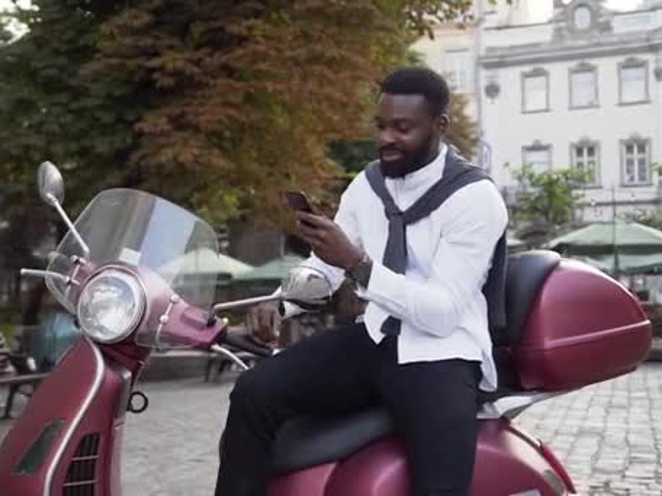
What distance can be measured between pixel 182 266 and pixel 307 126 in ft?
32.0

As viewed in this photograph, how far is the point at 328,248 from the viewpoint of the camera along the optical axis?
241 cm

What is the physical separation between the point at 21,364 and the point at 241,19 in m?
4.33

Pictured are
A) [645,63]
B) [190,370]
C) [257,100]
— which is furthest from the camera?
[645,63]

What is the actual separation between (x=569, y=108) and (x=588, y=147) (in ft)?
7.04

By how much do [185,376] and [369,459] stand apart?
1195 cm

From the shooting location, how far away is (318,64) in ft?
36.8

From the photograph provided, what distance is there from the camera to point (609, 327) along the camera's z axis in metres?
2.82

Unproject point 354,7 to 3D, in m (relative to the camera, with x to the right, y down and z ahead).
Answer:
(0.27, -2.69, 11.28)

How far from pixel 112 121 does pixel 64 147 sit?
607 millimetres

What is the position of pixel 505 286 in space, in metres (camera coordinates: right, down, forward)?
(0.48, 0.11, 2.79)

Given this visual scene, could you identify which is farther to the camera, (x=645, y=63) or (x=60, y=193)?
(x=645, y=63)

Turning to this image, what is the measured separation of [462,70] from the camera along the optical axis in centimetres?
5154

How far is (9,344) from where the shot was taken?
17118mm

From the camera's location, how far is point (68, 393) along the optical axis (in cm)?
257

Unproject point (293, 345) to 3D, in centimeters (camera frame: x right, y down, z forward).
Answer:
(-10, 27, 279)

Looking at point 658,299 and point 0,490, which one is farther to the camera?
point 658,299

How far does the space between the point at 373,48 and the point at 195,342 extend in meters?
10.3

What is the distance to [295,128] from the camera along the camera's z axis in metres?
12.3

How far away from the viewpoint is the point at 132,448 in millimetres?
7236

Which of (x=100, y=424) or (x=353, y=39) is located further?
(x=353, y=39)

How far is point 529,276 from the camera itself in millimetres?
2774

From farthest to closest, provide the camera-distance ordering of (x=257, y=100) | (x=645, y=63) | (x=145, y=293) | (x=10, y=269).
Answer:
1. (x=645, y=63)
2. (x=10, y=269)
3. (x=257, y=100)
4. (x=145, y=293)
